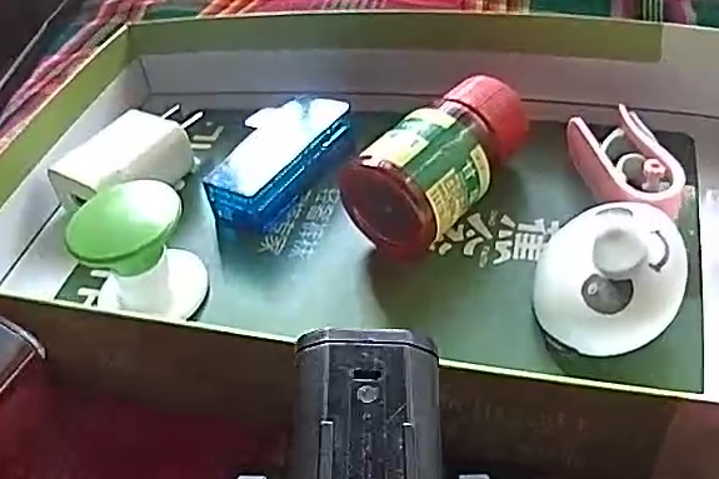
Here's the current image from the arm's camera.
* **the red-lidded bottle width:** 0.030 m.
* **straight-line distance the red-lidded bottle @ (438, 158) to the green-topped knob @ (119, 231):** 0.087 m.
